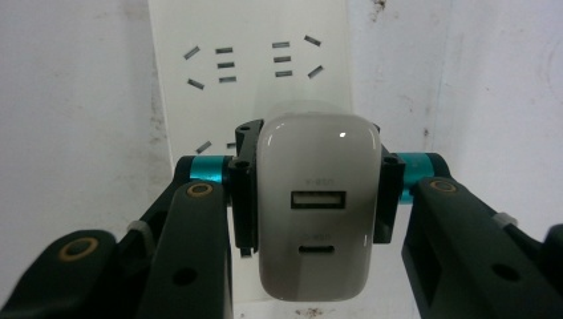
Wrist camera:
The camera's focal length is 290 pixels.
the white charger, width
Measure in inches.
1.3 in.
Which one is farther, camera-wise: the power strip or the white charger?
The power strip.
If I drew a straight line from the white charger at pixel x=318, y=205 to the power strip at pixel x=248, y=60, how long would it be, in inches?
3.0 in.
